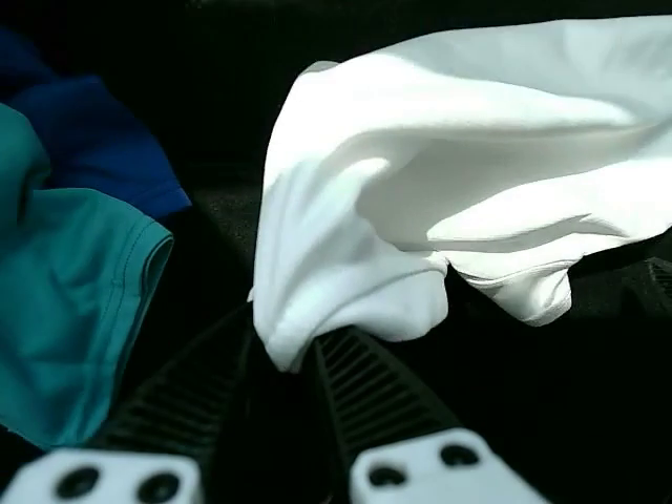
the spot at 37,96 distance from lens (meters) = 0.234
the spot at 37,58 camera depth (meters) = 0.246
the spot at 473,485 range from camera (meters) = 0.072
